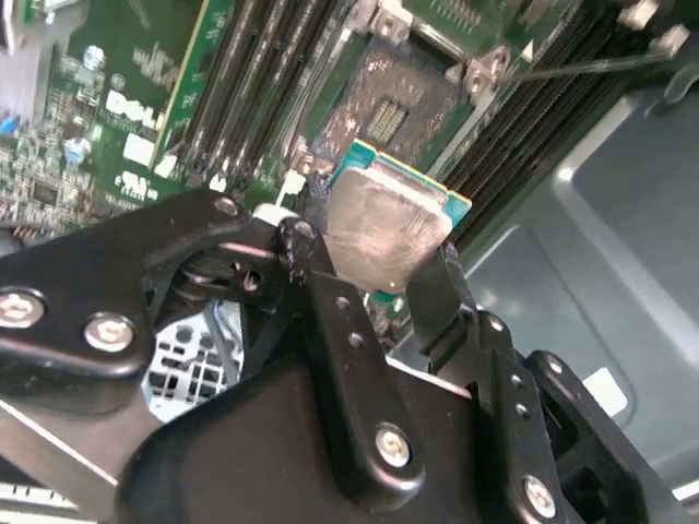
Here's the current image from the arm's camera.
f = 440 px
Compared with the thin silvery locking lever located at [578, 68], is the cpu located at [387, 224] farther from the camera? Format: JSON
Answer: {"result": false}
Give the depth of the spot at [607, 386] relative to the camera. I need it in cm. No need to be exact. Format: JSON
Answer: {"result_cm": 16}
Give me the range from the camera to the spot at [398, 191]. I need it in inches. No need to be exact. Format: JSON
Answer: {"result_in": 5}
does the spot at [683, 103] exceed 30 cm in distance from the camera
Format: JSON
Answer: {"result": false}
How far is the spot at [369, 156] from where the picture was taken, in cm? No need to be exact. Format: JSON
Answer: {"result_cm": 13}
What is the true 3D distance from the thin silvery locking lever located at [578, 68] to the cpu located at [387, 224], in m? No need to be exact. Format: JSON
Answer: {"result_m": 0.12}
